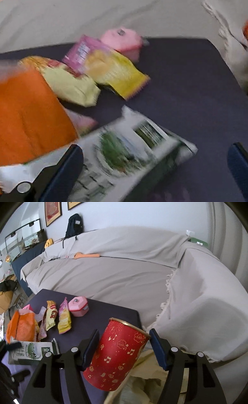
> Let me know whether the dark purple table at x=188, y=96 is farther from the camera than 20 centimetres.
yes
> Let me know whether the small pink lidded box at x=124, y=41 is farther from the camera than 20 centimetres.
yes
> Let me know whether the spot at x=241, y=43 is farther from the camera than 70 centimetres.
no
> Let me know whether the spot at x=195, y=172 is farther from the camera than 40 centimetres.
no
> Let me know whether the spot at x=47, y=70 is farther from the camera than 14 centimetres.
yes
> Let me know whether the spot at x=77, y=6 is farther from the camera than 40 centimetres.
yes
